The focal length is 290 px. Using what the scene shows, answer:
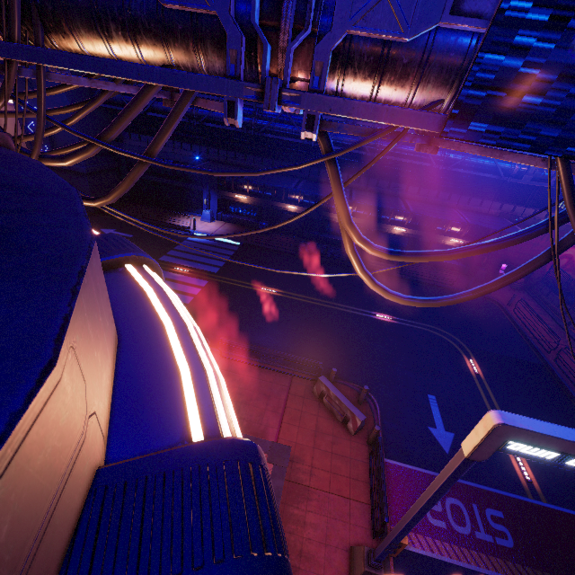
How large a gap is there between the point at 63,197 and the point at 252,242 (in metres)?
24.7

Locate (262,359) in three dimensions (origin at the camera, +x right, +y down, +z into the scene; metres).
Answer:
(-1.25, 3.67, 14.59)

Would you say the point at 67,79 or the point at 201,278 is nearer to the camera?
the point at 67,79

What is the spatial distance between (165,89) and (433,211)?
2123 cm

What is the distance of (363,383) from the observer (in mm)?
14258

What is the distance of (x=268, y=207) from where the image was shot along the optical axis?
27625 mm

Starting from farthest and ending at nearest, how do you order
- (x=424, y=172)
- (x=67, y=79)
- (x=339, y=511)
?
(x=424, y=172) > (x=339, y=511) > (x=67, y=79)

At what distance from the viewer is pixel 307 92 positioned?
3568 mm

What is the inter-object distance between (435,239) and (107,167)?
30995 millimetres

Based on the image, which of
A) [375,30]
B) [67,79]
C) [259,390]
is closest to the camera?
[375,30]

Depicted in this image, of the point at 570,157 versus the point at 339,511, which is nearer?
the point at 570,157

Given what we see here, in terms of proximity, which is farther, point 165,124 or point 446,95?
point 165,124

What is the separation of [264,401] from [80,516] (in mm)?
12136

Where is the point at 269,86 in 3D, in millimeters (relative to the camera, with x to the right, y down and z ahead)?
(-216, -2475, 3543)

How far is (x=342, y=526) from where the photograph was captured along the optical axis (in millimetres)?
9000

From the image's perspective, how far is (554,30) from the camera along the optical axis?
2.66m

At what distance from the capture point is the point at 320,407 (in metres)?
12.5

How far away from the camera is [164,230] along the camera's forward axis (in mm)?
6293

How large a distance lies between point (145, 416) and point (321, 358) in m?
14.5

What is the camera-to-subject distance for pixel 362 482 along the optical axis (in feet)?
33.3

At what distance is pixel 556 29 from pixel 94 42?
227 inches

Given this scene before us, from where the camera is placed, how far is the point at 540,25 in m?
2.65

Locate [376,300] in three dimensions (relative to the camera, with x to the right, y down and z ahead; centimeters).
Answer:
(655, 95, 2106)
